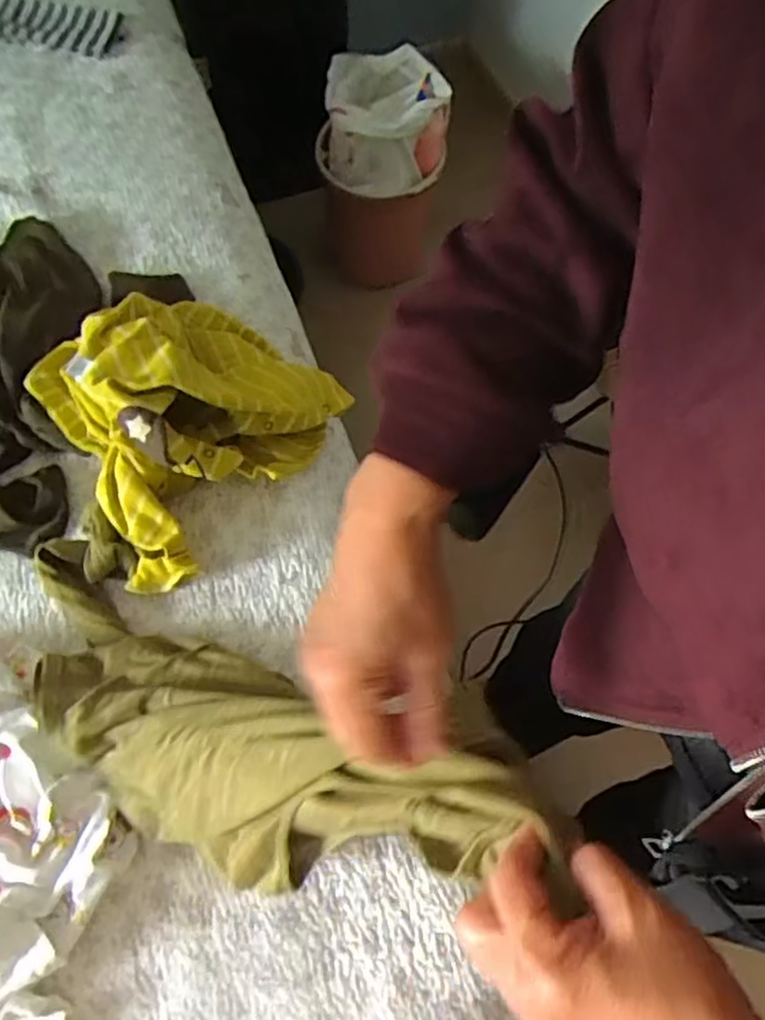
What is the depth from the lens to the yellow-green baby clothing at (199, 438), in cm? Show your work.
Edges: (127, 591), (341, 385)
Real span across the line of sight ~ 28.9 cm
Apparent span = sqrt((341 - 127)**2 + (591 - 385)**2) = 297 px
Focal length ~ 690 px
Distance from the camera = focal length * real span / apparent span = 690 * 28.9 / 297 = 67.1 cm
